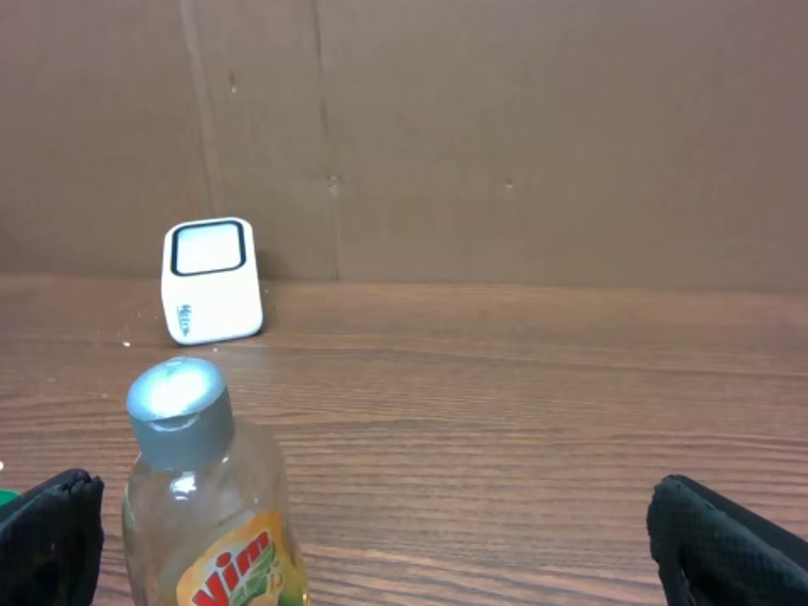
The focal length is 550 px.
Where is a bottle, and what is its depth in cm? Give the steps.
Position in the image: (212, 552)
Edges: (128, 481), (283, 481)
Span in the image = 283 - 128 = 155 px
True span ~ 5.3 cm
Distance from the camera = focal length * true span / span in the image = 550 * 5.3 / 155 = 18.8 cm
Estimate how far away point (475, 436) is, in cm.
39.0
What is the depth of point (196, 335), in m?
0.52
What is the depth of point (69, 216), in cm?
69.0
